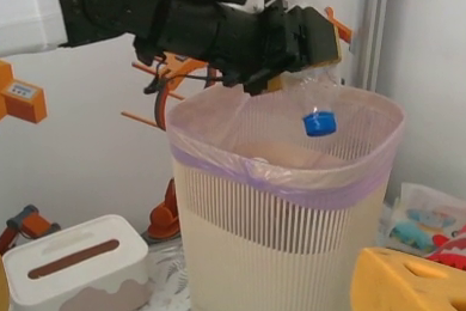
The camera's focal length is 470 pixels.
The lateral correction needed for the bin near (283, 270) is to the right.
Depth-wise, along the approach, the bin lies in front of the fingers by 29.8 centimetres.
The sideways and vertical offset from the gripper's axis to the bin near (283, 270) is 11.3 centimetres right and 30.9 centimetres down.
